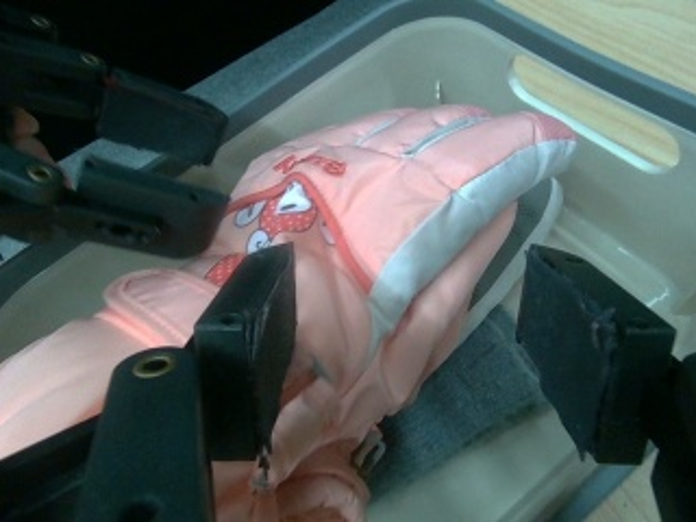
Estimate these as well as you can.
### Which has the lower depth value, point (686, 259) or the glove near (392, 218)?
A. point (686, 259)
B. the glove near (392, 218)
B

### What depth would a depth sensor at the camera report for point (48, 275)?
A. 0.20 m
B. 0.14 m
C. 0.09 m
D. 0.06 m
A

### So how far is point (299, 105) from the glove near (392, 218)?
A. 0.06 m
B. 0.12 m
B

